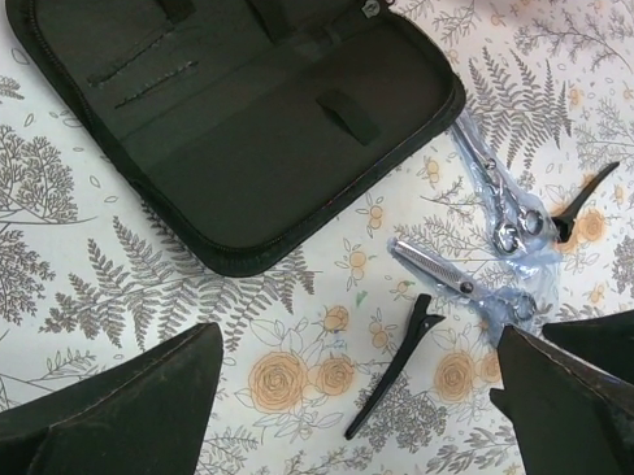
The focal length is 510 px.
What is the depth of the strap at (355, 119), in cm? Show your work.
Actual size ≈ 4.3 cm
Edge pixels: (326, 92), (375, 138)
Size in the image = √((375 − 326)² + (138 − 92)²) = 67 px
Depth = focal length × actual size ÷ size in the image = 510 × 4.3 ÷ 67 = 32.7 cm
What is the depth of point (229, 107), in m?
0.302
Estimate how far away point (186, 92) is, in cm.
29.0
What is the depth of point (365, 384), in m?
0.364
